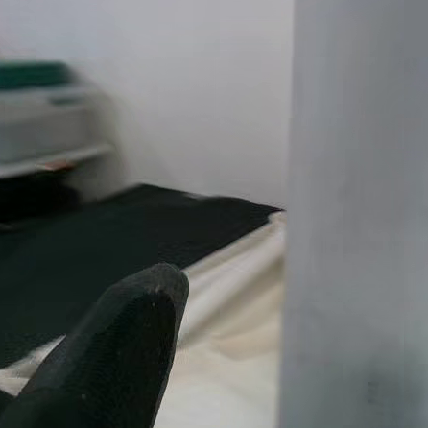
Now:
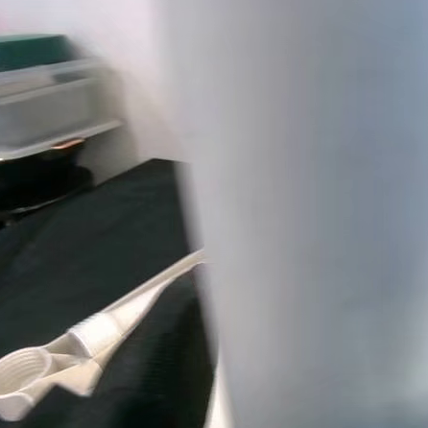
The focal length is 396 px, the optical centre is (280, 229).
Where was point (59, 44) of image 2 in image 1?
[58, 70]
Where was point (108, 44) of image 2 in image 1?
[106, 73]
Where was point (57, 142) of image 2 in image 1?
[46, 163]
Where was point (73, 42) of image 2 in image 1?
[71, 69]
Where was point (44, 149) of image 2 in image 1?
[33, 169]
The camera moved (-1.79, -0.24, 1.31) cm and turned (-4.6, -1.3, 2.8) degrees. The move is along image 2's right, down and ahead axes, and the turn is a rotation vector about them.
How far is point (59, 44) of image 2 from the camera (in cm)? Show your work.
Same point in image 1: (58, 70)
Lens distortion: small
With the camera's turn undone = (58, 70) rotated by (4.6, 1.3, -2.8) degrees = (54, 45)
Parallax in x = 54 − 59 = -5 px, too small to triangulate
Depth by eye ≈ 81.7 cm
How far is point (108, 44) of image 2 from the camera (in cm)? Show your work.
Same point in image 1: (106, 73)
Lens distortion: small
With the camera's turn undone = (106, 73) rotated by (4.6, 1.3, -2.8) degrees = (102, 46)
Parallax in x = 102 − 108 = -6 px, too small to triangulate
Depth by eye ≈ 82.6 cm
